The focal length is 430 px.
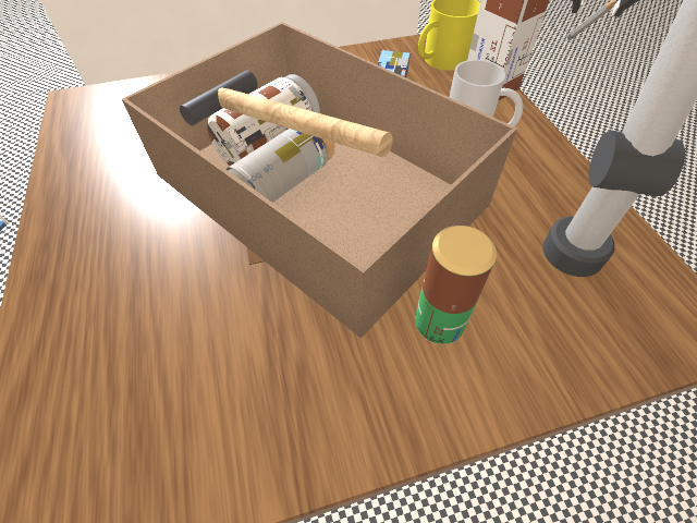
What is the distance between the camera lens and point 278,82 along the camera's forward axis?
589mm

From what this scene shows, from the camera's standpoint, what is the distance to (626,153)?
0.381 metres

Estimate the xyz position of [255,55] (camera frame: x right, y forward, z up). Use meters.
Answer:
(-0.134, 0.614, 0.296)

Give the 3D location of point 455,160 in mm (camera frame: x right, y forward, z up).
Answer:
(139, 553, 130)

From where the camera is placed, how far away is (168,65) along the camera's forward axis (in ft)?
3.219

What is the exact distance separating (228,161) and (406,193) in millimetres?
252

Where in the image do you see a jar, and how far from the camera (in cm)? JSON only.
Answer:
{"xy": [283, 162], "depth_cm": 52.9}

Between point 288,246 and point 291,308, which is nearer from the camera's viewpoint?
point 288,246

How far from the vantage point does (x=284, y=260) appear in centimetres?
46.6

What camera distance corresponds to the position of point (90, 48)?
2.983ft

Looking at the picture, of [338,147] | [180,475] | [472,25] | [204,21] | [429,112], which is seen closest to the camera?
[180,475]

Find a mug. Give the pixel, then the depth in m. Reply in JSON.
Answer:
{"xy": [449, 33], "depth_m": 0.718}

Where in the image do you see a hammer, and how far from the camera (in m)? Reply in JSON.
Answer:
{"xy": [283, 116], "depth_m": 0.487}

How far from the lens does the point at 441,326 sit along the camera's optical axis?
1.361 feet

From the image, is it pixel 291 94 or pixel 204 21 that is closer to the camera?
pixel 291 94

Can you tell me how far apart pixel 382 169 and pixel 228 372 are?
34.3 centimetres

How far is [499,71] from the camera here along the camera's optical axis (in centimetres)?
58.8

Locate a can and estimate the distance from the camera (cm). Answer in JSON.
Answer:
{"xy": [453, 282], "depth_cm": 35.6}

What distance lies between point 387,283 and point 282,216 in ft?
0.393

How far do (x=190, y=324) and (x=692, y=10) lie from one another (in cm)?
52.1

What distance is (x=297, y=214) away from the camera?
55.5 cm
